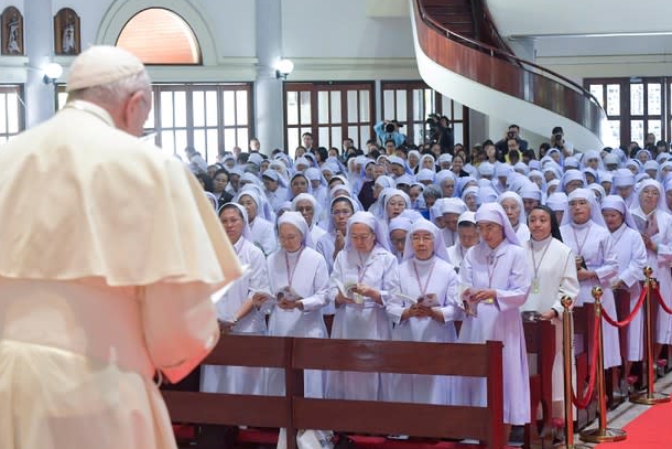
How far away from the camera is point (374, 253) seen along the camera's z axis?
391 inches

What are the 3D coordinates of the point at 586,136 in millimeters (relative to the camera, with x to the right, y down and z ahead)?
(4607, -1620, 25348)

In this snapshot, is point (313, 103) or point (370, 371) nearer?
point (370, 371)

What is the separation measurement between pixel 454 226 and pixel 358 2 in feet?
51.0

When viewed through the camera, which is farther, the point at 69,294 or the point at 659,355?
the point at 659,355

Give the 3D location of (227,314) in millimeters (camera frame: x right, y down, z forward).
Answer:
(-796, 663, 10116)

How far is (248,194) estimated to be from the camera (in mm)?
13130

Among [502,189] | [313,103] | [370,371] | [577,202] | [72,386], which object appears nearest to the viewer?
[72,386]

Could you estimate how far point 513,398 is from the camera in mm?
9287

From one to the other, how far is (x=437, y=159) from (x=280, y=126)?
604 centimetres

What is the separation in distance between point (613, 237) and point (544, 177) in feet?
20.2

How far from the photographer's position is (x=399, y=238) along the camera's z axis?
11089 millimetres

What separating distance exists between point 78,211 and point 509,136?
18.5 m

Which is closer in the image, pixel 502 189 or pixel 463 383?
pixel 463 383

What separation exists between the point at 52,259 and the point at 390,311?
601cm

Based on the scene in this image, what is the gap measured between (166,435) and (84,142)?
858 mm

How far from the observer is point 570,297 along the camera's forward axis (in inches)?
379

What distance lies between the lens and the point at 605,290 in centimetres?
1140

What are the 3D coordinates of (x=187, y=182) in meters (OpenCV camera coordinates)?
(-0.42, -0.12, 3.93)

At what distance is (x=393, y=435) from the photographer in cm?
922

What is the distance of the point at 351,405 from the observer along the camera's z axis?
9178 millimetres

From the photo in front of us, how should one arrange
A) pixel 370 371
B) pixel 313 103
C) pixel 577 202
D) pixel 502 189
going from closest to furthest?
pixel 370 371
pixel 577 202
pixel 502 189
pixel 313 103

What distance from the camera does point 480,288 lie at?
954cm
